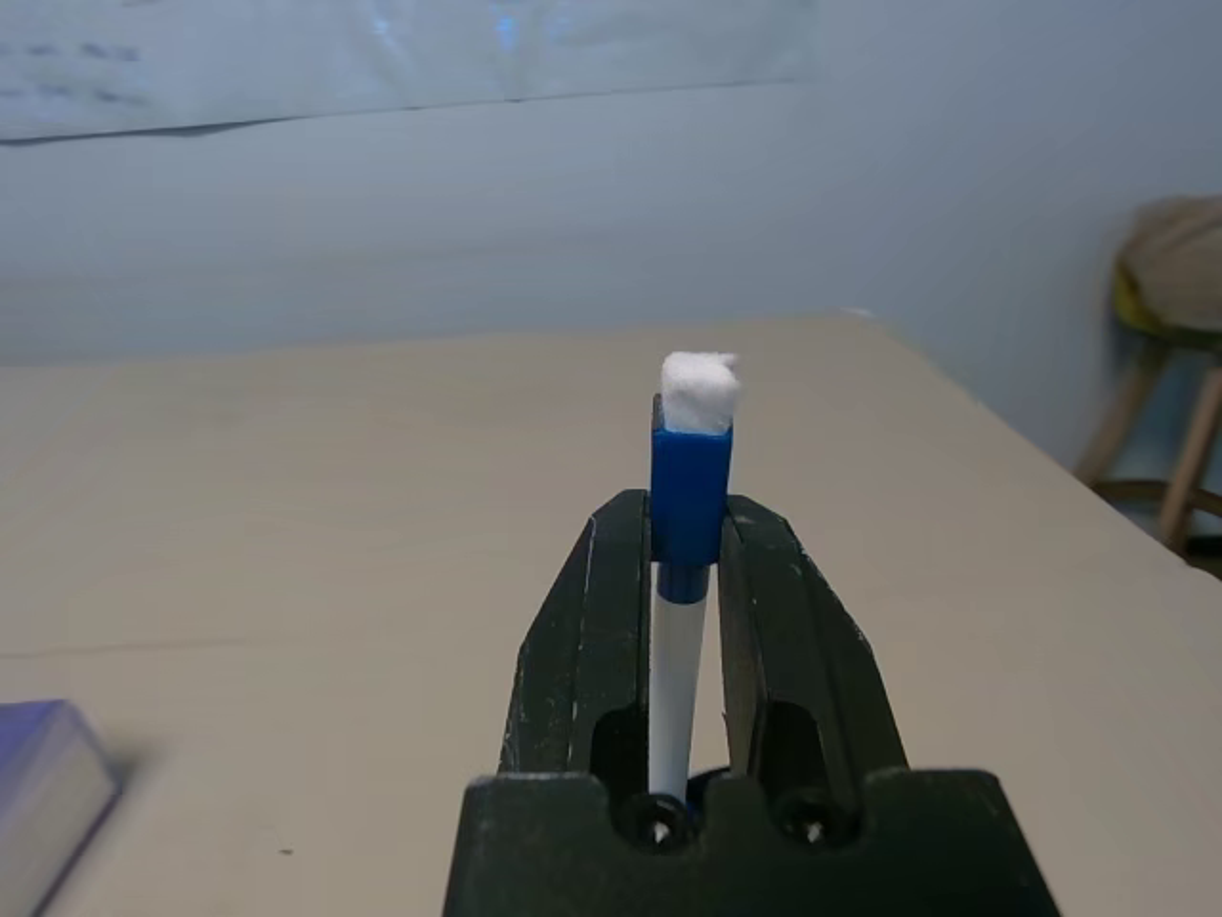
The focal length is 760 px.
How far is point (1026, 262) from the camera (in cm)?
138.1
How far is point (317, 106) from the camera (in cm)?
124.5
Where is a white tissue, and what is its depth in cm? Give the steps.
Location: (701, 386)
Opposite edges: (661, 392), (737, 392)
Span in pixels = 737 - 661 = 76 px
Real span ~ 1.2 cm
Depth = focal length * real span / span in pixels = 760 * 1.2 / 76 = 12.0 cm
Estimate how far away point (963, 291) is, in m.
1.404
